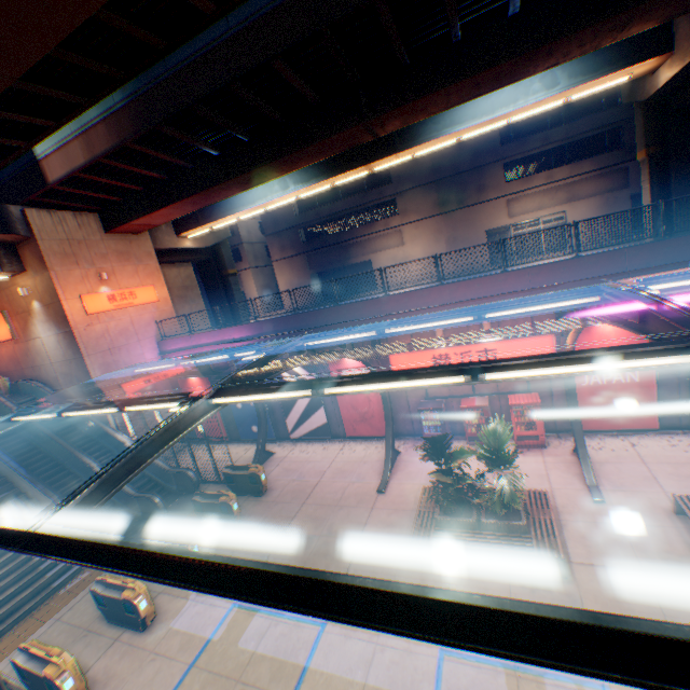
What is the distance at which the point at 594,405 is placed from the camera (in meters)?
13.6

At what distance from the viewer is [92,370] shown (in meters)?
18.2

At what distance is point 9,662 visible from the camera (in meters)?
10.1

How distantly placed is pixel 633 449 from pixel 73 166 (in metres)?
25.0

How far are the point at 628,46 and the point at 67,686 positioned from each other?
27.5m

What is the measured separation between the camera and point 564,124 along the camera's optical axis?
2777cm

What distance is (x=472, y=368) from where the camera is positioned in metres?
4.68

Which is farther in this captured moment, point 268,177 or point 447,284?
point 268,177

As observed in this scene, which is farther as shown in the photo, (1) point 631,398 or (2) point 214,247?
(2) point 214,247

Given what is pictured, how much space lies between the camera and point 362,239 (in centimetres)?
3612

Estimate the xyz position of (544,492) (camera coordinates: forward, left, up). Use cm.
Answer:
(1075, -623, -459)

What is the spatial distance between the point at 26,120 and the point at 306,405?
1517 centimetres

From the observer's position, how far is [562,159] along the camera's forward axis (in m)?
28.9

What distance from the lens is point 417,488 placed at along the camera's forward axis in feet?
43.6

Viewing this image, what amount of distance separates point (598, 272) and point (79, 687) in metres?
19.5

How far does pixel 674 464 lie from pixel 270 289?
134 feet

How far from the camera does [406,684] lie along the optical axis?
7.28 m

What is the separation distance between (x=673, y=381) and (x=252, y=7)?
18760mm

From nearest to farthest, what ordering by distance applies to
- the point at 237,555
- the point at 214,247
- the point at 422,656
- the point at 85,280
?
the point at 237,555
the point at 422,656
the point at 85,280
the point at 214,247

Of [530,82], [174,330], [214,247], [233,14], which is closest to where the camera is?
[233,14]

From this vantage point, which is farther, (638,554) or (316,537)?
(316,537)

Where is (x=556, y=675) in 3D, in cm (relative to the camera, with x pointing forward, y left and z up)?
(684, -420, -655)

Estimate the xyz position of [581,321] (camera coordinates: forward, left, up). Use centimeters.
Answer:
(901, -618, 61)
